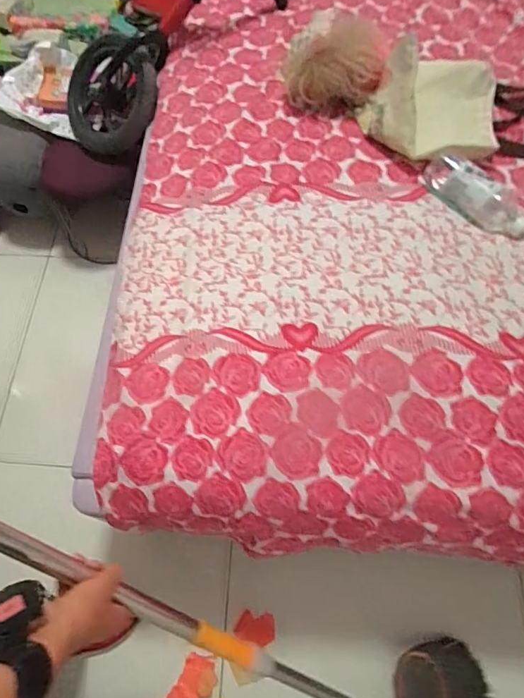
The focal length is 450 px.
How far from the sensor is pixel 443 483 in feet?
1.966

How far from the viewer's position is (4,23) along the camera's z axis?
1.281 meters

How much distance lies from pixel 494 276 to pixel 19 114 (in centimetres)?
115.4

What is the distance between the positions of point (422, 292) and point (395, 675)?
74.8 centimetres

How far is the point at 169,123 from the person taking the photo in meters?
0.918

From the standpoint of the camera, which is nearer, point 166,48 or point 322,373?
point 322,373

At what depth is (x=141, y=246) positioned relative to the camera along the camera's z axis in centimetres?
77.3

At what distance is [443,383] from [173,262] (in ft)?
1.467

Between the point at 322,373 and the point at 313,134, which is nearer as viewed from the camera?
the point at 322,373

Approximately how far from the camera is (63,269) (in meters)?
1.325

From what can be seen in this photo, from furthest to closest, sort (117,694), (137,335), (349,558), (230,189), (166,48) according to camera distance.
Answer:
1. (349,558)
2. (166,48)
3. (117,694)
4. (230,189)
5. (137,335)

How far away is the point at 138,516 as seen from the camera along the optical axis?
2.038 feet

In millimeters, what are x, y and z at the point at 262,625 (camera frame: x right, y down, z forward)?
(-3, 550, 893)

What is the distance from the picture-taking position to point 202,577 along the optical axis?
4.281ft

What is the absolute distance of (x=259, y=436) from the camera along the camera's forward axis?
0.607 meters

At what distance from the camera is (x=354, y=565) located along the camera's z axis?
3.815 feet

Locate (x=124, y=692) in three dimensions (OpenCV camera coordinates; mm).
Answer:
(-284, 701, 891)

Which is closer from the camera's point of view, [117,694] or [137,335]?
[137,335]

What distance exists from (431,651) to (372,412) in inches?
23.23

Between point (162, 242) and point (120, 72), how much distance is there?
1.898 feet

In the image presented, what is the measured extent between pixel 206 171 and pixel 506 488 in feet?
2.253

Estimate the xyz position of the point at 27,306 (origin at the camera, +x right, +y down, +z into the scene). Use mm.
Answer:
(-756, -135, 1385)

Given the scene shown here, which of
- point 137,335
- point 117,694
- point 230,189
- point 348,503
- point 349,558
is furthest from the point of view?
point 349,558
